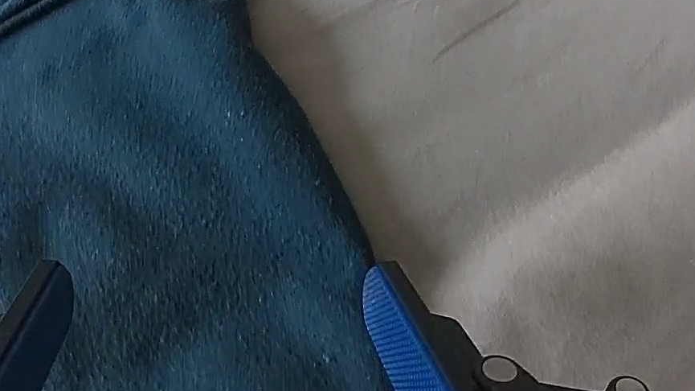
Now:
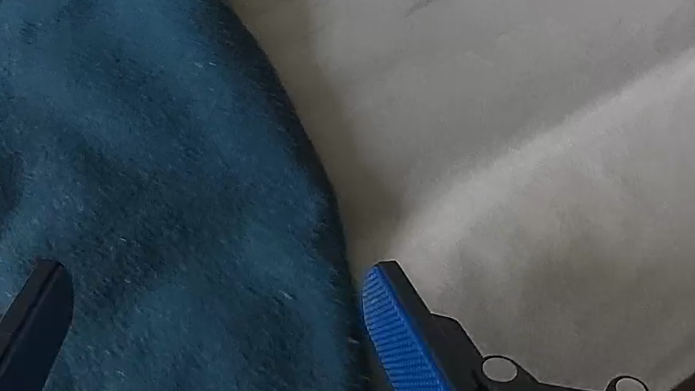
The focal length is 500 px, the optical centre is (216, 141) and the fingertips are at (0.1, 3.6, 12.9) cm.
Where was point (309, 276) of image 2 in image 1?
[348, 338]
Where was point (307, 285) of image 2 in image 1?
[346, 347]
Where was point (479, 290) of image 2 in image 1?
[520, 345]
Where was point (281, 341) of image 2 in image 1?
out of view
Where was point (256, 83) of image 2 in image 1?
[287, 132]
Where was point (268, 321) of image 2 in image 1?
[307, 384]
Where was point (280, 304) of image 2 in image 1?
[320, 367]
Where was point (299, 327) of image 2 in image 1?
out of view
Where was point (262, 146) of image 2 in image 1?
[296, 200]
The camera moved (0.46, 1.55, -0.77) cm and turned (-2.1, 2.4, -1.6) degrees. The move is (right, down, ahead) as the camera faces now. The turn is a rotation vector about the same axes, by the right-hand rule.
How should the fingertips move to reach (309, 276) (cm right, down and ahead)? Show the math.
Same point in image 1: (348, 338)
Lens distortion: too large to triangulate
Depth by eye: about 17.6 cm
Right of the camera: about 3.4 cm
Down from the camera: about 4.9 cm
From the fingertips = (right, down, depth) - fingertips = (3.4, 4.9, 17.6) - (0.1, 3.6, 12.9) = (3.3, 1.3, 4.7) cm
Between the fingers? no
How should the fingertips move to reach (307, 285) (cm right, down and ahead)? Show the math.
Same point in image 1: (346, 347)
Lens distortion: too large to triangulate
Depth by eye: about 17.4 cm
Right of the camera: about 3.3 cm
Down from the camera: about 5.2 cm
From the fingertips = (right, down, depth) - fingertips = (3.3, 5.2, 17.4) - (0.1, 3.6, 12.9) = (3.2, 1.6, 4.5) cm
Between the fingers? no
